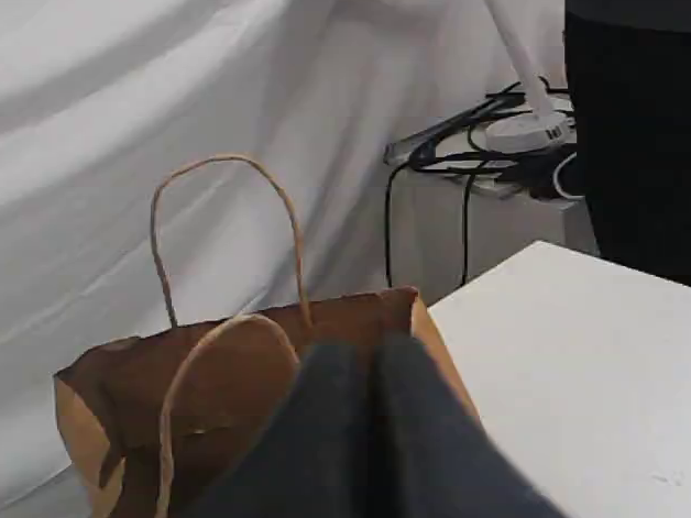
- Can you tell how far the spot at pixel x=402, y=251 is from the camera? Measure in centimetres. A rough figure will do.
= 211
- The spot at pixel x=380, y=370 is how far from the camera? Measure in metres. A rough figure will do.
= 0.11
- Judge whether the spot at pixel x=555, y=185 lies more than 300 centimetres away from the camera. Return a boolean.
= False
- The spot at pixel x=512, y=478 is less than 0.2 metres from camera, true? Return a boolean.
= True
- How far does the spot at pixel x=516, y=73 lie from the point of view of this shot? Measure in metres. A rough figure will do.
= 1.86
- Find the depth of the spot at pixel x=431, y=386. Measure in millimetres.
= 104
